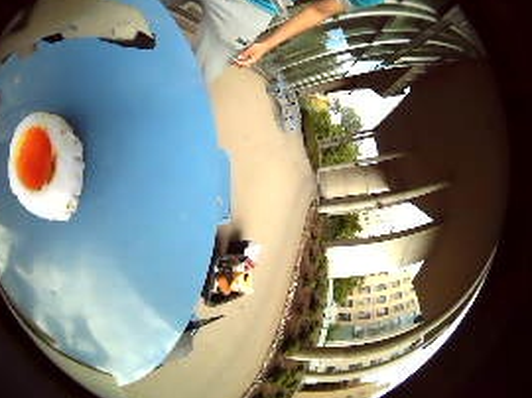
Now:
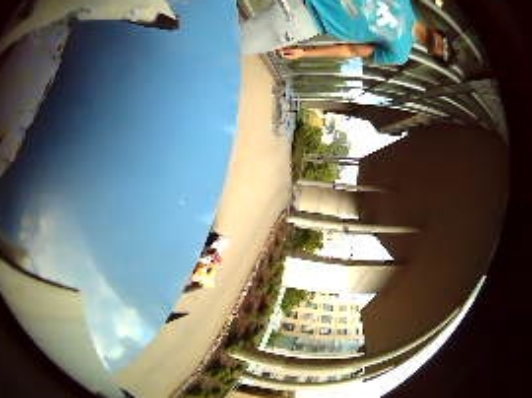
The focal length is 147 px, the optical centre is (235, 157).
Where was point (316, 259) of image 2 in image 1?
[357, 242]
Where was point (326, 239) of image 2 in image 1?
[363, 220]
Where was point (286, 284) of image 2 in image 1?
[333, 275]
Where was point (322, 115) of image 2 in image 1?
[323, 97]
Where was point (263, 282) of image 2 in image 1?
[308, 279]
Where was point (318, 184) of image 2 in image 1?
[340, 167]
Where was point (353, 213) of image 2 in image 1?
[382, 186]
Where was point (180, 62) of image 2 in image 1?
[151, 122]
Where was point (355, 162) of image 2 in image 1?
[370, 134]
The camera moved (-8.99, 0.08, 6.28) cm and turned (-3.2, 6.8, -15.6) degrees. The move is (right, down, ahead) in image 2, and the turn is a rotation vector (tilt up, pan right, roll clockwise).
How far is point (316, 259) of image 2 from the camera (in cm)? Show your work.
Same point in image 1: (357, 242)
Lens distortion: too large to triangulate
Estimated depth ≈ 428.5 cm
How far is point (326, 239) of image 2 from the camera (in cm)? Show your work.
Same point in image 1: (363, 220)
Lens distortion: too large to triangulate
Estimated depth ≈ 479.0 cm
